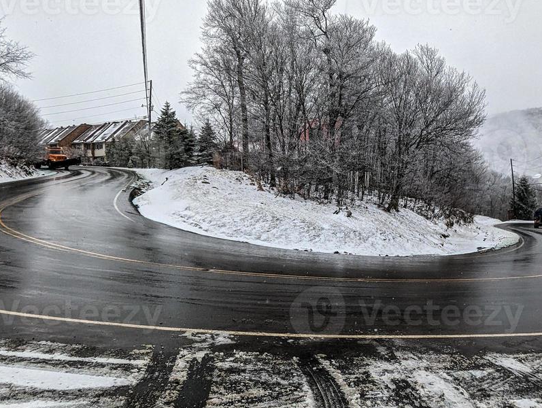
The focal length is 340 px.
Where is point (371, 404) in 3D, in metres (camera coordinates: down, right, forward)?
(1.92, 1.01, 3.33)

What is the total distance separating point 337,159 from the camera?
16.5 m

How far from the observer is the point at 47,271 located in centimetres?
764

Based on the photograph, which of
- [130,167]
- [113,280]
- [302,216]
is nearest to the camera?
[113,280]

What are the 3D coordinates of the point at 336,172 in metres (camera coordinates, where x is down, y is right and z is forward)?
(-1.68, 3.47, 16.76)

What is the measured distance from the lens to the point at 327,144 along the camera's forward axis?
663 inches

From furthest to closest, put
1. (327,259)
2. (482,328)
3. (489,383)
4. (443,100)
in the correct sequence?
1. (443,100)
2. (327,259)
3. (482,328)
4. (489,383)

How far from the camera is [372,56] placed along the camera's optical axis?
1766 centimetres

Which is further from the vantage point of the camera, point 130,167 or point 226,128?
point 130,167

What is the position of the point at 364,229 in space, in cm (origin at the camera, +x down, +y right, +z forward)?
(105, 424, 1458)

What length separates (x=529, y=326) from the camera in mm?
5161

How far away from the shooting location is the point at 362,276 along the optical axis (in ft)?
27.8

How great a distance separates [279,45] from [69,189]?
15043 millimetres

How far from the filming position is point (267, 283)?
7.42 m

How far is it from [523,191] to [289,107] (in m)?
50.1

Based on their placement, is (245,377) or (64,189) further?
(64,189)

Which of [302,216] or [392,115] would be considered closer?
[302,216]

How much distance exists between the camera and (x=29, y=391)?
366 centimetres

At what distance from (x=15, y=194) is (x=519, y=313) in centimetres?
2202

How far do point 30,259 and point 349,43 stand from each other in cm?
1603

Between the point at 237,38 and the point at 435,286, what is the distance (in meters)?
20.9

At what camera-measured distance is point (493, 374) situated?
3792 mm

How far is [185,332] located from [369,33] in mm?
18452
